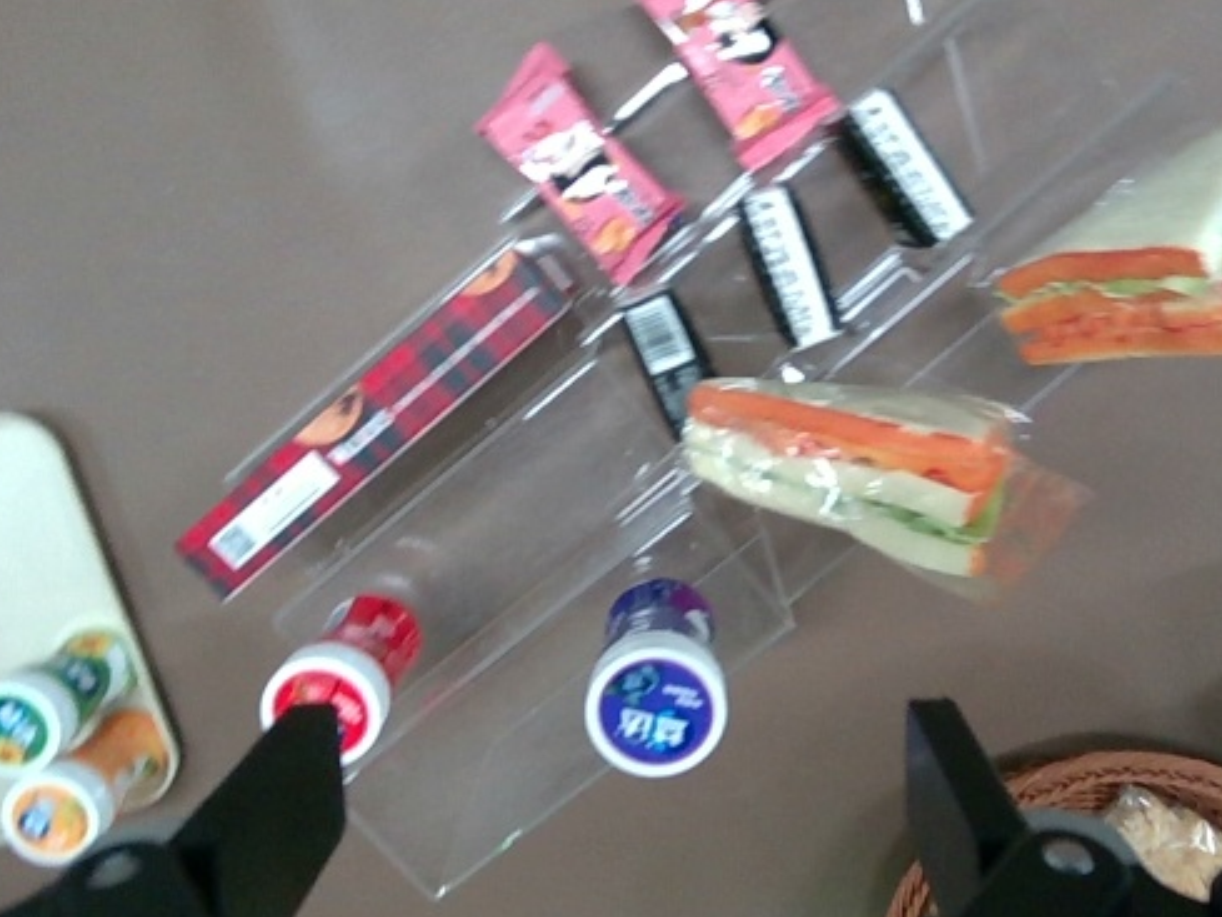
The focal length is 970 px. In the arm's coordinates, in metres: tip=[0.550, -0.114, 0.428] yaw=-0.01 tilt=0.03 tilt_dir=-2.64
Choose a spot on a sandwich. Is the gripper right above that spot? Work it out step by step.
Sandwich: at (1185, 263)
Going straight down, the gripper lands at: (689, 410)
Offset right in the picture ≈ 0.176 m
Offset up in the picture ≈ 0.065 m
Picture right, in the arm's axes = (cos(yaw), sin(yaw)) = (cos(-0.01), sin(-0.01)) = (1.000, -0.010)
Picture up, in the arm's axes = (-sin(yaw), cos(yaw)) = (0.010, 1.000)
Move = offset right * picture right + offset up * picture up = 0.176 * (1.000, -0.010) + 0.065 * (0.010, 1.000) = (0.177, 0.063) m
New position = tip + move = (0.550, -0.114) + (0.177, 0.063) = (0.727, -0.051) m
Distance to move = sqrt(0.177^2 + 0.063^2) = 0.188 m
Lined up (within 0.02 m)? 0.188 >= 0.02, so no
